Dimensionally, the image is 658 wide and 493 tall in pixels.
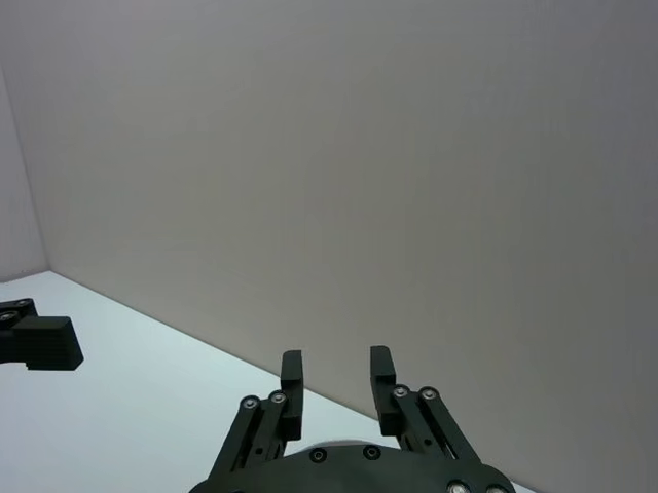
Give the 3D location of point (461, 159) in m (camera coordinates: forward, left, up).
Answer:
(0.293, -0.097, 0.063)

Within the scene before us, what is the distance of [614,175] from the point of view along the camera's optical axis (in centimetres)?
24.3

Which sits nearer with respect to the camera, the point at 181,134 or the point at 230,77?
the point at 230,77

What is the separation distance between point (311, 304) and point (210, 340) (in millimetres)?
201

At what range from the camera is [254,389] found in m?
0.446

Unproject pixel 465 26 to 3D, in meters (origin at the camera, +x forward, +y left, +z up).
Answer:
(0.267, -0.092, 0.147)

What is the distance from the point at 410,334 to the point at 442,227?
10.5 centimetres

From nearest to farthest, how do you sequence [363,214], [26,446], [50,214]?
[363,214]
[26,446]
[50,214]

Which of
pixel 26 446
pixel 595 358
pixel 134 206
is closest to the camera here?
pixel 595 358

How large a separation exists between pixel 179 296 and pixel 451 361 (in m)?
0.384

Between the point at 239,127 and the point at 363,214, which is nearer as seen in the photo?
the point at 363,214

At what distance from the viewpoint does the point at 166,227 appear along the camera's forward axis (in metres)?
0.537

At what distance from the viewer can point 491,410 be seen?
1.098 feet

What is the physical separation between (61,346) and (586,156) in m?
0.291

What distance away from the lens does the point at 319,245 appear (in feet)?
1.295

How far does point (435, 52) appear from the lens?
0.928 feet

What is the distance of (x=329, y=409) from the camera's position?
0.416 metres

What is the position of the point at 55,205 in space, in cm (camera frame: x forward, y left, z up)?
(73.4, 49.7, 7.5)

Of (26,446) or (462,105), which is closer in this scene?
(462,105)

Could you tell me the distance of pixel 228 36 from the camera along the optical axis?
1.269 feet

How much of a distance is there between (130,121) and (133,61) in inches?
2.98

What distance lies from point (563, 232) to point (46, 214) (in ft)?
2.811

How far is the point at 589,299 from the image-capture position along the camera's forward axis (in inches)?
10.59
